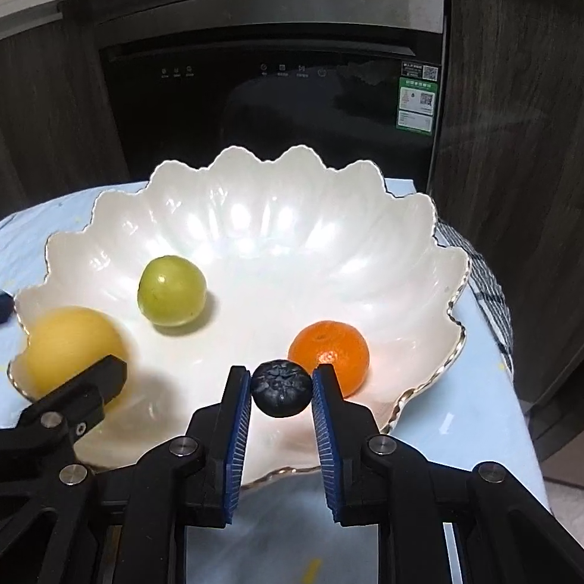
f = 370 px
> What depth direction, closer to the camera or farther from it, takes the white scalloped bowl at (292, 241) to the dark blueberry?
closer
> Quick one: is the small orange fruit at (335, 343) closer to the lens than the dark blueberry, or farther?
farther
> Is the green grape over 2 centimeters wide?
Yes
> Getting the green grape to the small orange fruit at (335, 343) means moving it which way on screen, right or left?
right
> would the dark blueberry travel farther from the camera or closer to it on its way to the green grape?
farther
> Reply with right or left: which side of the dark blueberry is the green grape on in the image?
left
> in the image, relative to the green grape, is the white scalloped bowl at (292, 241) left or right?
right
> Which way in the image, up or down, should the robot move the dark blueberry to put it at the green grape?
up
